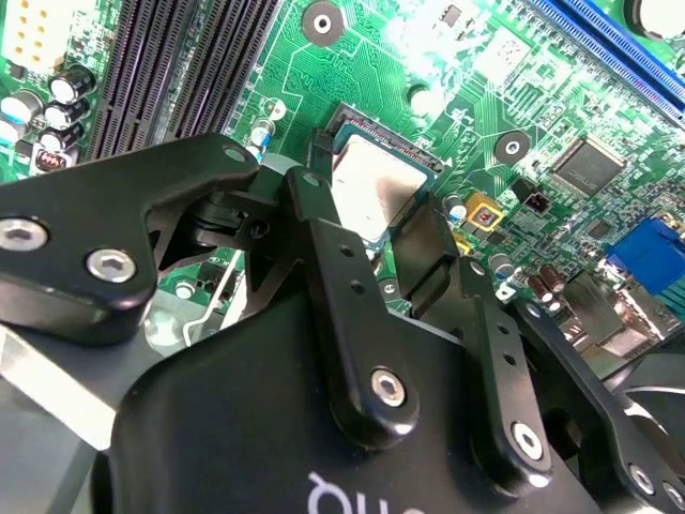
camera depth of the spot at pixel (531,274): 0.182 m
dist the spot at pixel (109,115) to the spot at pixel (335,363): 0.113 m
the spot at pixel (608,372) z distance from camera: 0.145 m
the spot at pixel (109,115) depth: 0.132 m
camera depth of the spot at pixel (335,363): 0.069 m
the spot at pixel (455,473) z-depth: 0.069 m
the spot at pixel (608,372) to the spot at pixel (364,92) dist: 0.125 m
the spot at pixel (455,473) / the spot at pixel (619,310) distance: 0.129 m
